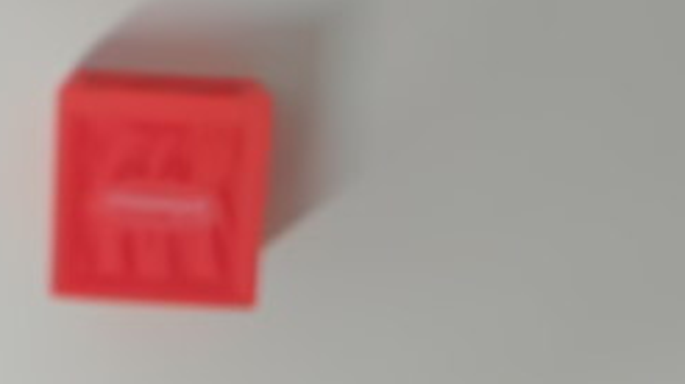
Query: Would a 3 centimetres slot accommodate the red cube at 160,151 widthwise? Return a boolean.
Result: False
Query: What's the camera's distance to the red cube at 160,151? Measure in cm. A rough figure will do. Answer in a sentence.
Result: From the lens, the red cube at 160,151 is about 35 centimetres away.
